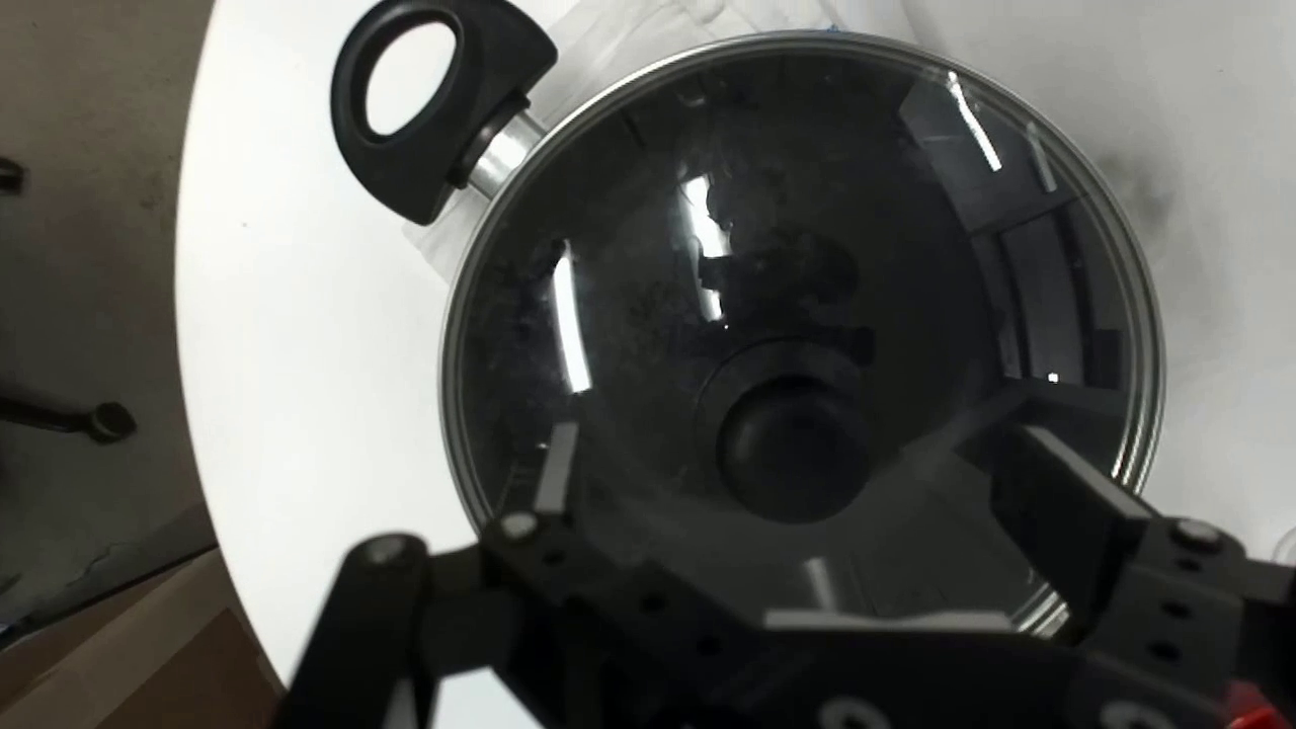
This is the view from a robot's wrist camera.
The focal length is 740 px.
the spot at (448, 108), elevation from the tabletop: 10 cm
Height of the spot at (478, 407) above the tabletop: 11 cm
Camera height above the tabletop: 36 cm
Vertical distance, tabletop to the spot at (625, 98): 11 cm
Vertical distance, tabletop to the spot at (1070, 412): 10 cm
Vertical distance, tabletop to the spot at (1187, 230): 0 cm
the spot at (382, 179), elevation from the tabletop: 10 cm
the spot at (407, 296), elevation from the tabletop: 0 cm
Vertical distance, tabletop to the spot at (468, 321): 11 cm
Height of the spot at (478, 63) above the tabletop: 10 cm
